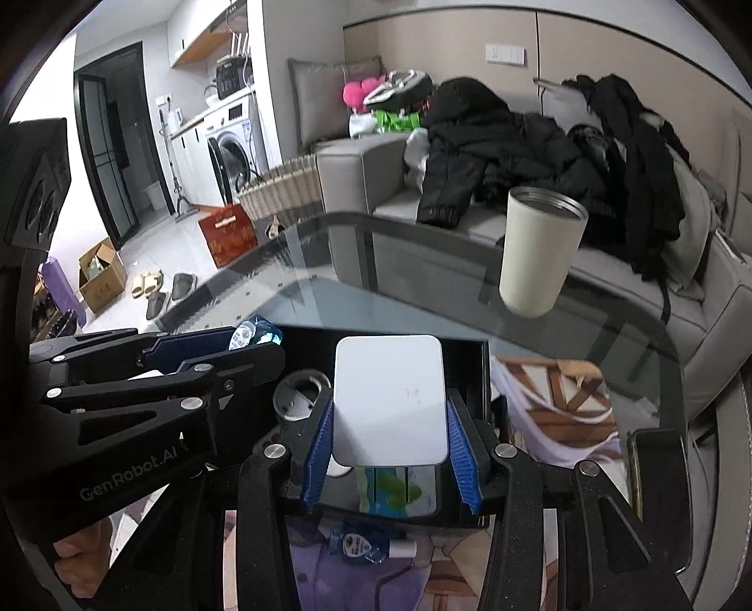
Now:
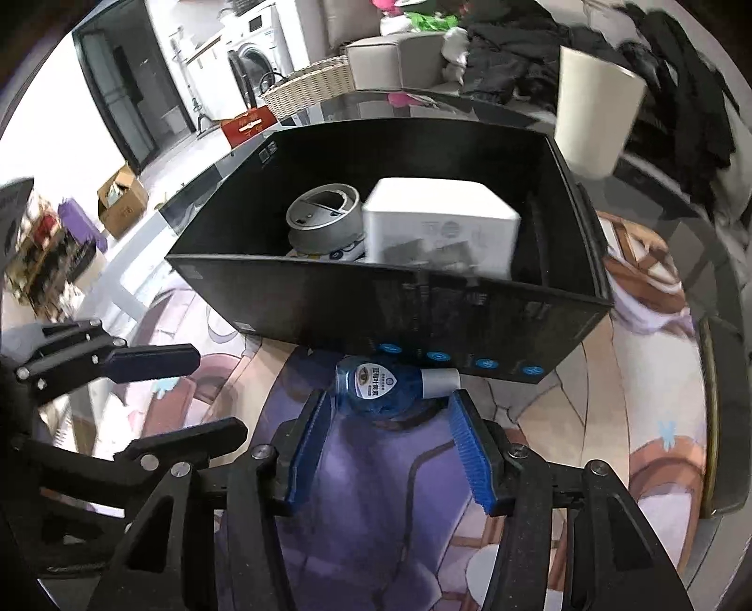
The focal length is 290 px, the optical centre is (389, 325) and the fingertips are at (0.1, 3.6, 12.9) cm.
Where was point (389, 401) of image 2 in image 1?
[365, 556]
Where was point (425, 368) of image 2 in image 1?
[392, 539]
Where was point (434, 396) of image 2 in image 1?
[398, 557]
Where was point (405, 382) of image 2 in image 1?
[377, 547]
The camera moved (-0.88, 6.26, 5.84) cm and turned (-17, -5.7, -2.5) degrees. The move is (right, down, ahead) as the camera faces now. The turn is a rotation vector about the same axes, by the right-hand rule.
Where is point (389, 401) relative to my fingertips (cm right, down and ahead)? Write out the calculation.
In image 1: (365, 556)
Lens distortion: too large to triangulate
Depth by eye ≈ 11.9 cm
Right of the camera = (x - centre x) * depth / focal length = (389 - 389) * 11.9 / 290 = 0.0 cm
Down from the camera = (y - centre y) * depth / focal length = (401 - 325) * 11.9 / 290 = 3.1 cm
Offset = (right, down, depth) - fingertips = (0.0, 3.1, 11.9) - (0.1, 3.6, 12.9) = (-0.1, -0.5, -1.0) cm
Between the fingers? yes
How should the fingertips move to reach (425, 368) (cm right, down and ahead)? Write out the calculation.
In image 1: (392, 539)
Lens distortion: too large to triangulate
Depth by eye ≈ 13.0 cm
Right of the camera = (x - centre x) * depth / focal length = (425 - 389) * 13.0 / 290 = 1.6 cm
Down from the camera = (y - centre y) * depth / focal length = (368 - 325) * 13.0 / 290 = 1.9 cm
Offset = (right, down, depth) - fingertips = (1.6, 1.9, 13.0) - (0.1, 3.6, 12.9) = (1.5, -1.7, 0.1) cm
Between the fingers? maybe
